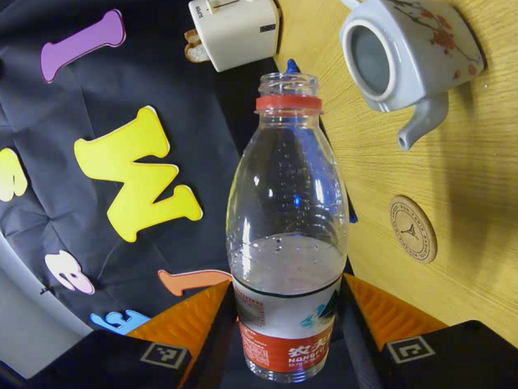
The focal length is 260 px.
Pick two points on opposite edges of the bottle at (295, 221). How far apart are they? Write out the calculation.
Real size ≈ 5.3 cm
Edges: (226, 221), (347, 221)
Size in pixels = 347 − 226 = 121 px
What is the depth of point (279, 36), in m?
0.47
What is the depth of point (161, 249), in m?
0.66
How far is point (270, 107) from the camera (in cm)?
10.6
